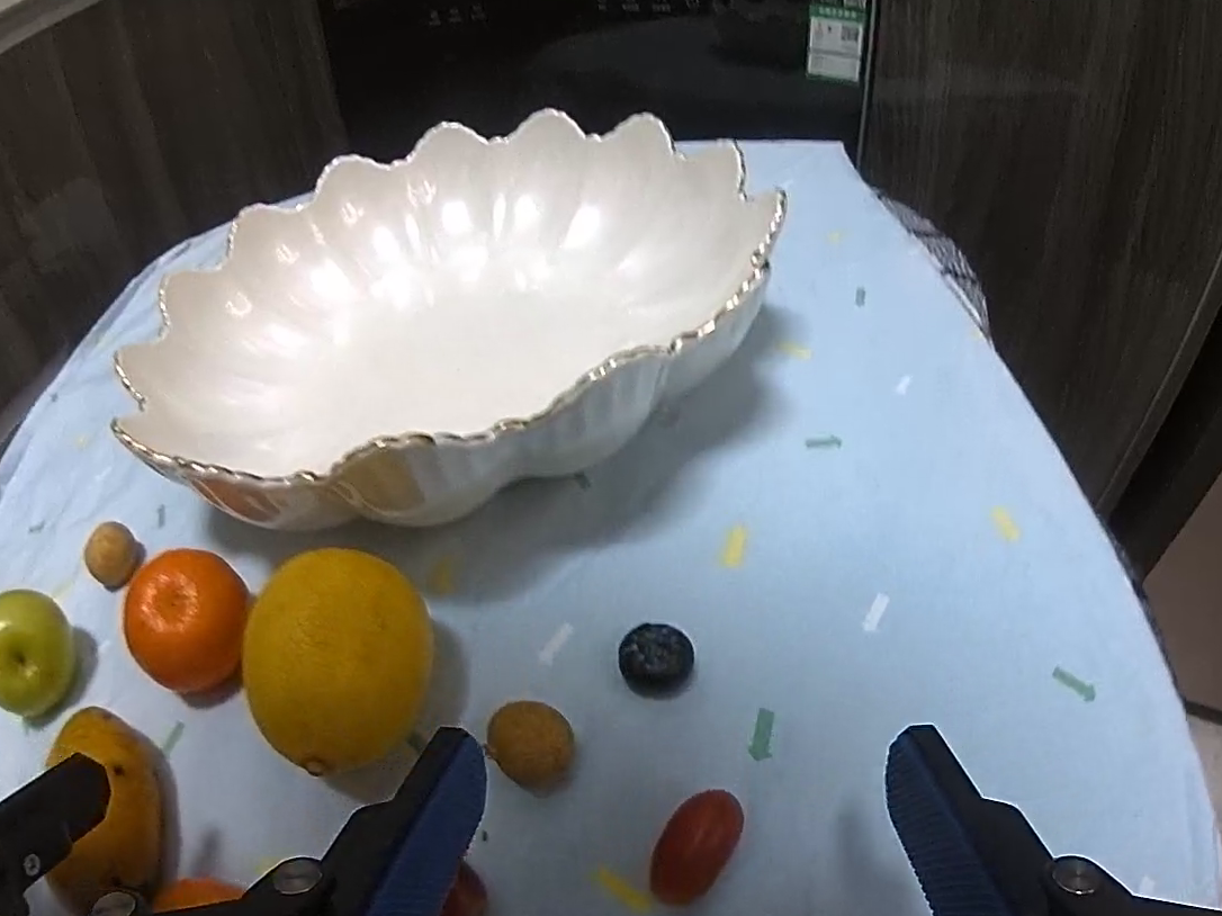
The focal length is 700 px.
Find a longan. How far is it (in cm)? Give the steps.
Position in the image: (531, 742)
Opposite edges: (488, 723), (572, 765)
Size in pixels = sqrt((572 - 488)^2 + (765 - 723)^2) = 94 px
True size: about 2.4 cm
Distance from the camera = focal length * true size / size in pixels = 700 * 2.4 / 94 = 17.9 cm
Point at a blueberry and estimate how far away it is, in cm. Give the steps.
Position in the image: (655, 657)
Opposite edges: (617, 659), (694, 659)
Size in pixels = 694 - 617 = 77 px
True size: about 2.1 cm
Distance from the camera = focal length * true size / size in pixels = 700 * 2.1 / 77 = 19.1 cm
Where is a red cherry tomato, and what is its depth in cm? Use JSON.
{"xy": [698, 846], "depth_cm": 15.2}
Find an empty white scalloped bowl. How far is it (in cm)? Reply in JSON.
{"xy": [450, 340], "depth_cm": 29.6}
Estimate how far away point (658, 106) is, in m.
0.52
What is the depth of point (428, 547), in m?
0.23
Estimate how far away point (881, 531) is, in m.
0.22
